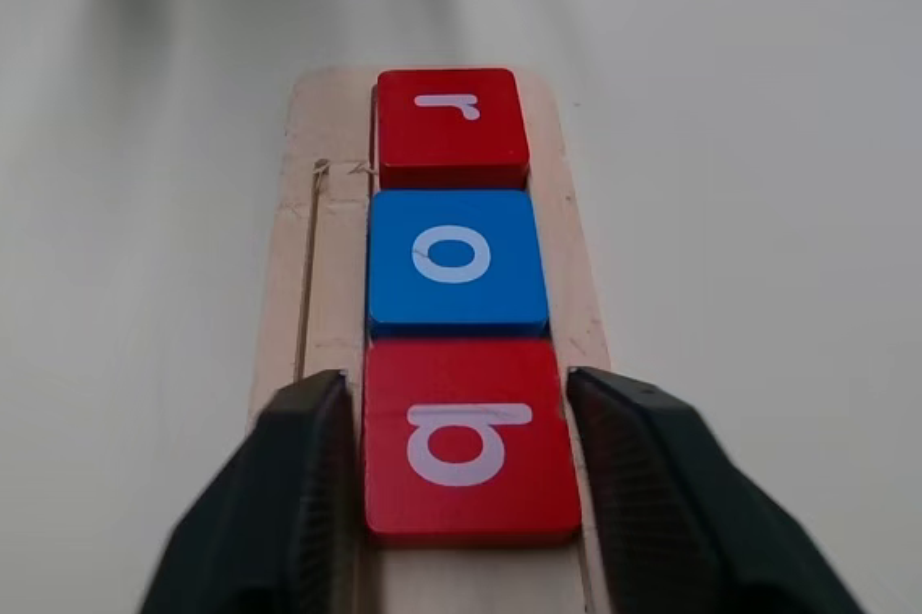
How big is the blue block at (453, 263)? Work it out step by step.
Real size ≈ 3.1 cm
Edge pixels: (370, 263), (540, 263)
Apparent size = 540 − 370 = 170 px
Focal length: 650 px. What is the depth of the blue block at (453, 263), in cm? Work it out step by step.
Distance = focal length × real size / apparent size = 650 × 3.1 / 170 = 11.9 cm
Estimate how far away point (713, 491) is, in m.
0.068
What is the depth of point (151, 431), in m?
0.113
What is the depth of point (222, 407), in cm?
11.5
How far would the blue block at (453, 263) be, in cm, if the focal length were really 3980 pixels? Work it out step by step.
Distance = focal length × real size / apparent size = 3980 × 3.1 / 170 = 72.6 cm
